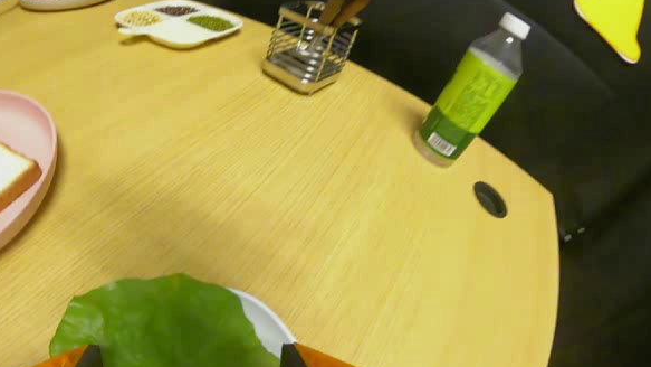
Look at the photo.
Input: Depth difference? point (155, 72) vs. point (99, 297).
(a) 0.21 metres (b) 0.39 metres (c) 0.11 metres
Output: (a)
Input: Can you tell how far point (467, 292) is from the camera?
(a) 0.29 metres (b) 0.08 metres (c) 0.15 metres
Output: (a)
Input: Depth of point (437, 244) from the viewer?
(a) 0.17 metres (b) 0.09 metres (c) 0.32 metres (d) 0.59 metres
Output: (c)
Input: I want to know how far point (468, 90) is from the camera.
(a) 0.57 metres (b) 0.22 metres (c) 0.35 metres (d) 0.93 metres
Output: (c)
